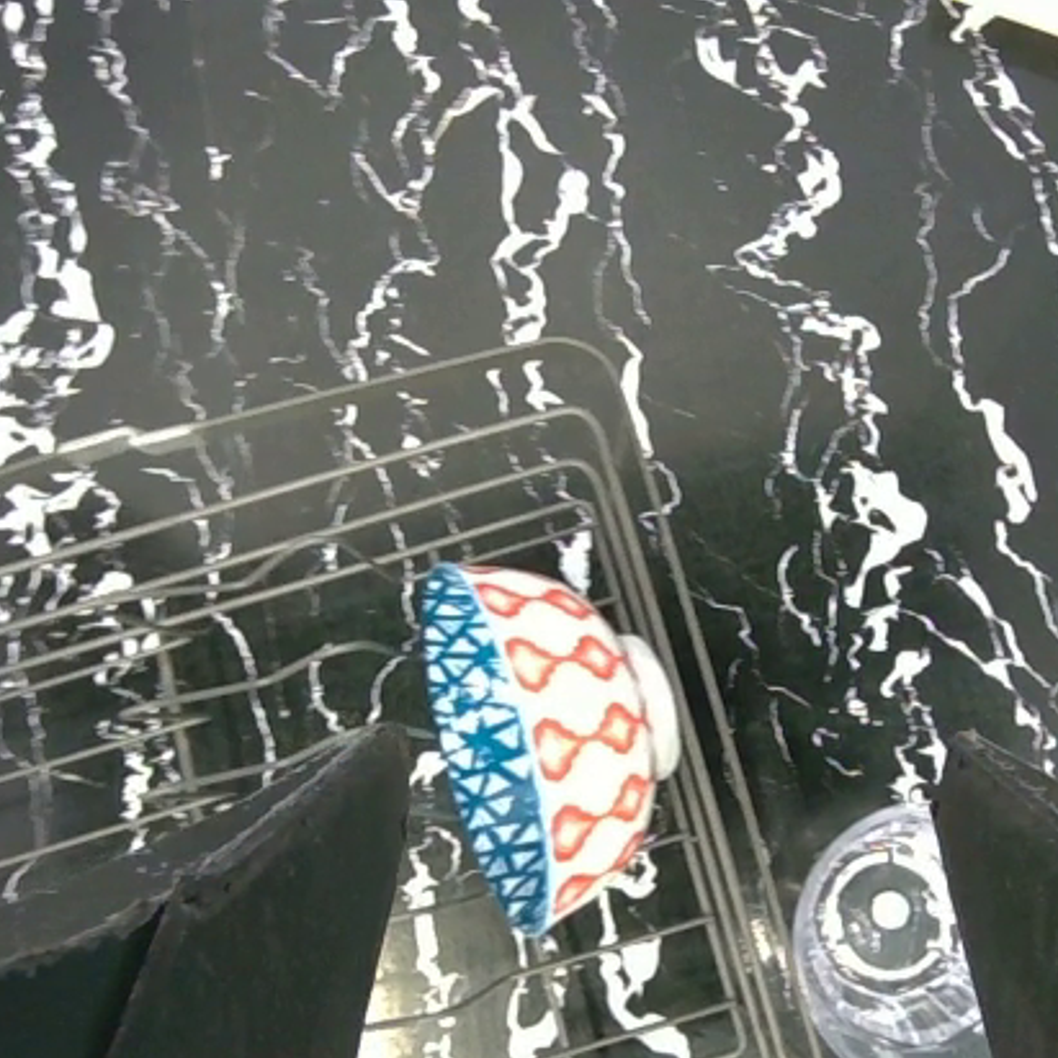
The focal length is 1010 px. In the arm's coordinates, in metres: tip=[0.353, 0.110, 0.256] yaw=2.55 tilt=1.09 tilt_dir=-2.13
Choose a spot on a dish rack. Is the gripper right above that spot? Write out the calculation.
Dish rack: at (101, 634)
Spot straight below the gripper: (714, 814)
Offset right in the picture ≈ -0.247 m
Offset up in the picture ≈ 0.074 m
Picture right, in the arm's axes = (cos(yaw), sin(yaw)) = (cos(2.55), sin(2.55)) = (-0.830, 0.558)
Picture up, in the arm's axes = (-sin(yaw), cos(yaw)) = (-0.558, -0.830)
Move = offset right * picture right + offset up * picture up = -0.247 * (-0.830, 0.558) + 0.074 * (-0.558, -0.830) = (0.164, -0.199) m
New position = tip + move = (0.353, 0.110) + (0.164, -0.199) = (0.517, -0.089) m
Length of the move = sqrt(0.164^2 + (-0.199)^2) = 0.258 m
Lined up (within 0.02 m)? 0.258 >= 0.02, so no
